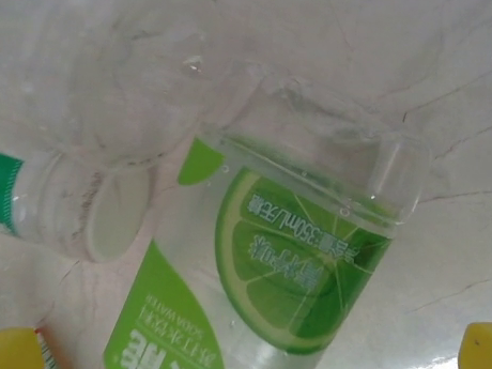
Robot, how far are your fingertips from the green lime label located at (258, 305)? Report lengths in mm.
Roughly 11 mm
